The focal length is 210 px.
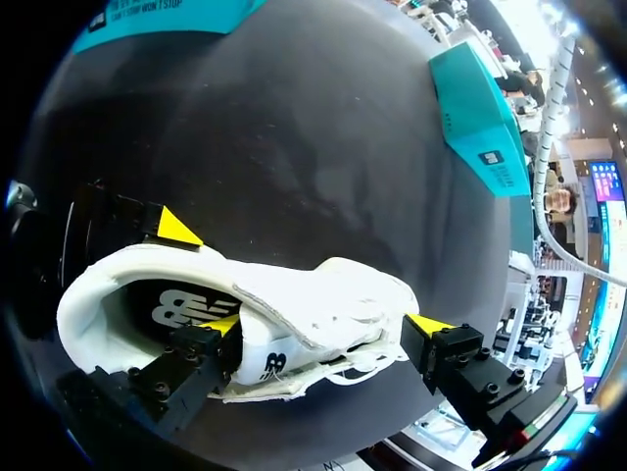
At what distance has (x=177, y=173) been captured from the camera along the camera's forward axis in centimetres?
13.7

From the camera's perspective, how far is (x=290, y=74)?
0.18m

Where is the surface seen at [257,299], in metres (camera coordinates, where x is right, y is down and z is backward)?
(-0.029, 0.024, -0.080)

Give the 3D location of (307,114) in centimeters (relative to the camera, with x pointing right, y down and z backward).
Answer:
(-2.2, -13.8, -19.2)

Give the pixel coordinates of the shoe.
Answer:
[293, 294]

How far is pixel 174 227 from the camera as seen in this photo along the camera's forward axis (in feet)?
0.35

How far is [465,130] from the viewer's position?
11.03 inches

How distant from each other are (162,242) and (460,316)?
52.1cm

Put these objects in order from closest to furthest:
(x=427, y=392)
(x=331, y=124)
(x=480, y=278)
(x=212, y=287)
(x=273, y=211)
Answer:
(x=212, y=287) < (x=273, y=211) < (x=331, y=124) < (x=427, y=392) < (x=480, y=278)

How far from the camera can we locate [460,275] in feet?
1.17

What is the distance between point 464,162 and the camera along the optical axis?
0.37 metres

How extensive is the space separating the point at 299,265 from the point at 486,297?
593 millimetres

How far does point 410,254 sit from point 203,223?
9.97 inches

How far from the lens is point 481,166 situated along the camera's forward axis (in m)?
0.36

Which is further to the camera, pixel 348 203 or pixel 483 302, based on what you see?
pixel 483 302

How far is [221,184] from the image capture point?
0.16 metres

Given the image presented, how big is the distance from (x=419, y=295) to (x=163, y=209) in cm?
32.6

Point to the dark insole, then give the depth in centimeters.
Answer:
[181, 310], 10.6 centimeters

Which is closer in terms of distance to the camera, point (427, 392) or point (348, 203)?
point (348, 203)
